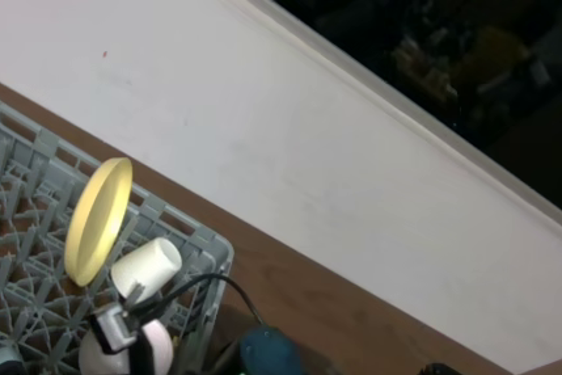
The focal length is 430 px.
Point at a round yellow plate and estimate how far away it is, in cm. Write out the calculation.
Location: (104, 198)
Opposite edges: (73, 279), (122, 157)
Span in pixels = √((122 − 73)² + (279 − 157)²) = 131 px
Physical span ≈ 16.7 cm
Distance from the camera = focal length × physical span ÷ span in pixels = 430 × 16.7 ÷ 131 = 54.8 cm
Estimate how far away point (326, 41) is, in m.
0.709
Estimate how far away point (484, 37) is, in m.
0.731
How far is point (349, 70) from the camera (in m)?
0.685
